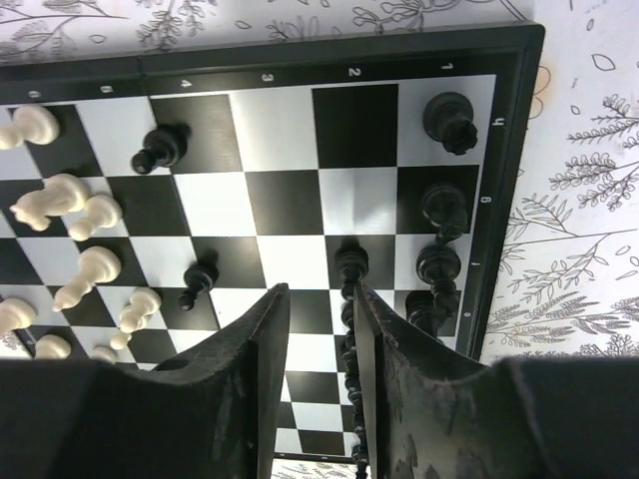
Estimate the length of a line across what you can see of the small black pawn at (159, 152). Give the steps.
Physical span ≈ 1.5 cm
Edges: (146, 136), (171, 165)
Span in the image = √((171 − 146)² + (165 − 136)²) = 38 px
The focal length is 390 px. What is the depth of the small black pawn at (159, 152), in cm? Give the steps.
Depth = focal length × physical span / span in the image = 390 × 1.5 / 38 = 15.4 cm
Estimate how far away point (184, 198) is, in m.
0.174
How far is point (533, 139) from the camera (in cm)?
15.9
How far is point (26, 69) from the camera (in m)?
0.151
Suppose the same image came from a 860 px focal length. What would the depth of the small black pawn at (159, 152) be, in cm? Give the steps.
Depth = focal length × physical span / span in the image = 860 × 1.5 / 38 = 33.9 cm
